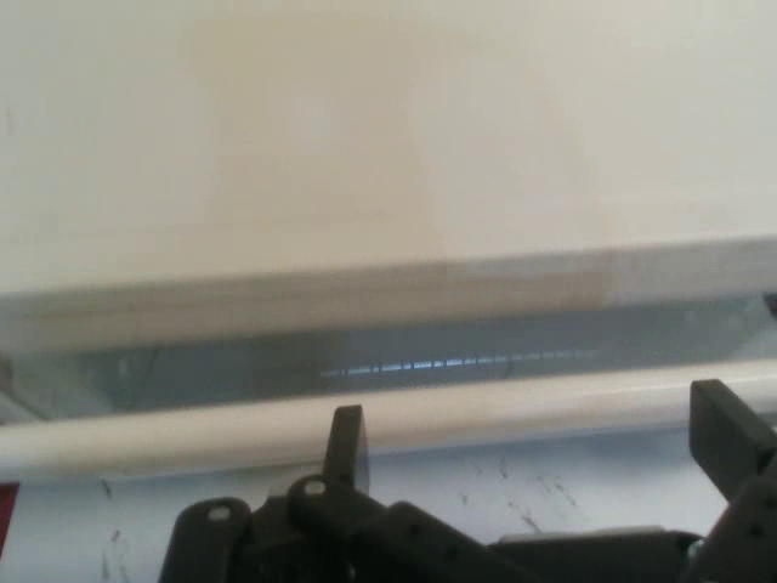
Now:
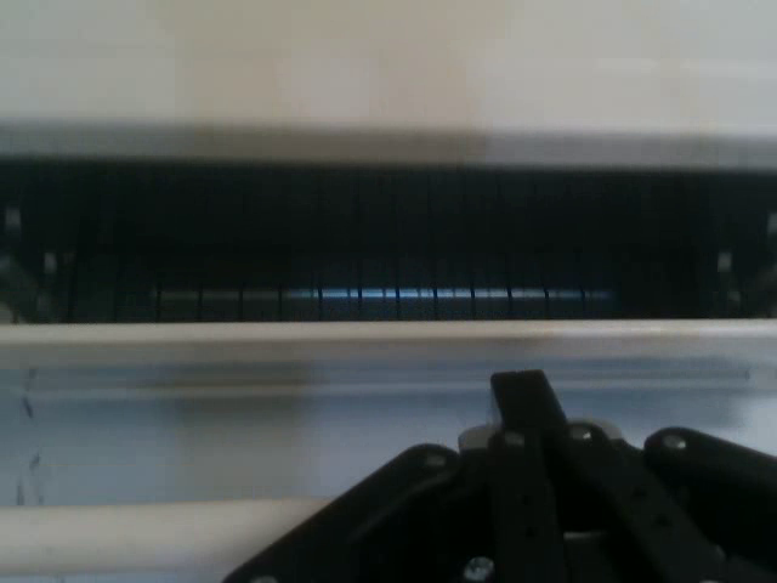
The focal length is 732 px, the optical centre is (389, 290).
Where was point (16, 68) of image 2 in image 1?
[117, 253]
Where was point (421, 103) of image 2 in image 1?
[393, 249]
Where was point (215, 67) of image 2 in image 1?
[250, 238]
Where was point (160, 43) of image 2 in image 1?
[212, 225]
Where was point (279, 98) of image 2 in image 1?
[294, 256]
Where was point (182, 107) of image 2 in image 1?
[229, 269]
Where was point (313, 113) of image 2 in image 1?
[318, 264]
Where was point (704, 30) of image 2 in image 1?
[594, 175]
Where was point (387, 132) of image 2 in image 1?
[370, 272]
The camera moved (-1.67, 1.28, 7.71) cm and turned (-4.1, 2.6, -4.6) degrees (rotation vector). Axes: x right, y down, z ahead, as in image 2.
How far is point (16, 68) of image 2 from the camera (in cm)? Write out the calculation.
Match in image 1: (117, 253)
Lens distortion: small
With the camera's turn undone = (117, 253) rotated by (4.1, -2.6, 4.6) degrees = (82, 175)
Shift in y = 175 − 68 = 107 px
Pixels from centre = 175 − 290 = -115 px
Depth = (focal length × move down − pixels from centre × move ahead) / shift = (732 × 1.28 − (-115) × 7.71) / 107 = (936.96 − (-886.65)) / 107 = 1823.61 / 107 = 17.0 cm
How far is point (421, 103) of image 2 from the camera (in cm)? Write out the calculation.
Match in image 1: (393, 249)
Lens distortion: small
With the camera's turn undone = (393, 249) rotated by (4.1, -2.6, 4.6) degrees = (365, 195)
Shift in y = 195 − 103 = 92 px
Pixels from centre = 195 − 290 = -95 px
Depth = (focal length × move down − pixels from centre × move ahead) / shift = (732 × 1.28 − (-95) × 7.71) / 92 = (936.96 − (-732.45)) / 92 = 1669.41 / 92 = 18.1 cm
